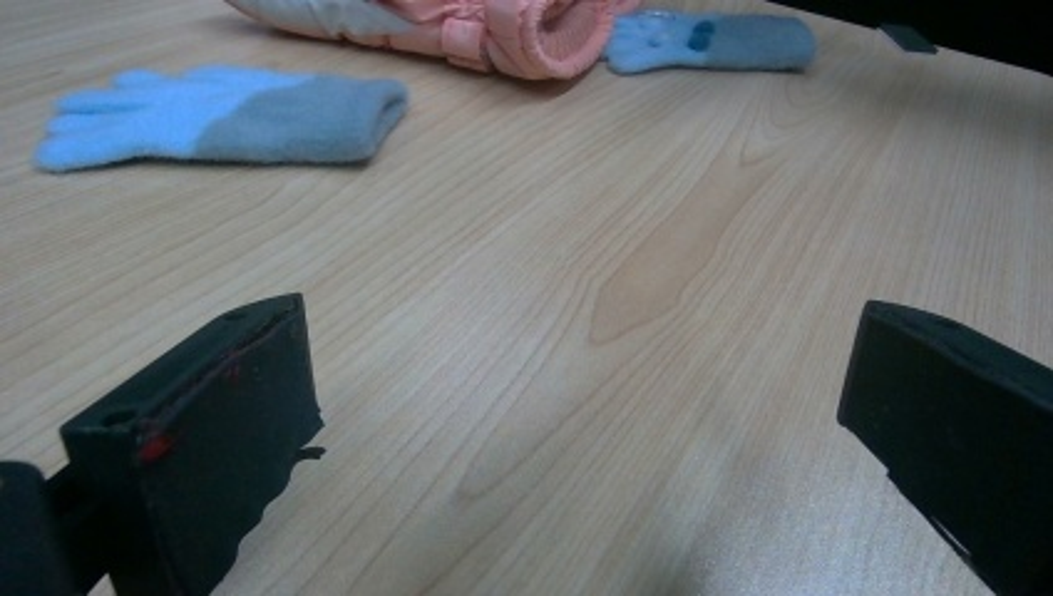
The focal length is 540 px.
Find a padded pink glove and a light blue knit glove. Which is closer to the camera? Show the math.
Padded pink glove: at (525, 38), depth: about 24.2 cm
Light blue knit glove: at (224, 112), depth: about 21.4 cm
Depths: 21.4 < 24.2
Closer: light blue knit glove
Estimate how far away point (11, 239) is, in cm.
17.1
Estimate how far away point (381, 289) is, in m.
0.167
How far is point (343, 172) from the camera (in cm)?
21.0
